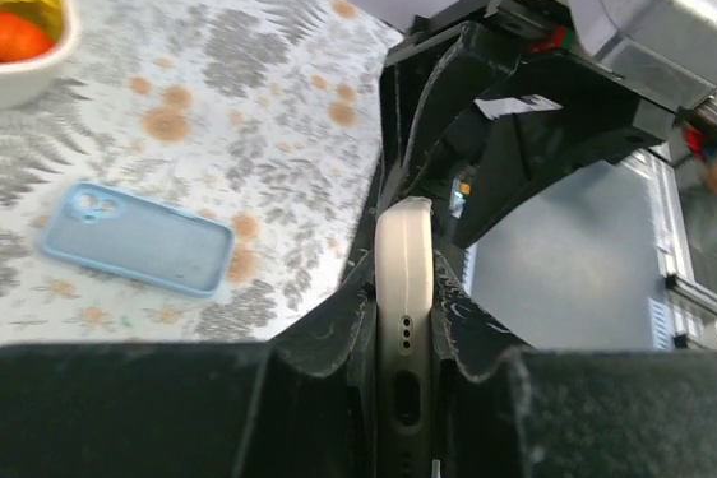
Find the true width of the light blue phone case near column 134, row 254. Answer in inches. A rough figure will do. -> 3 in.
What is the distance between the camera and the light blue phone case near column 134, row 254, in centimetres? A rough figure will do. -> 45 cm.
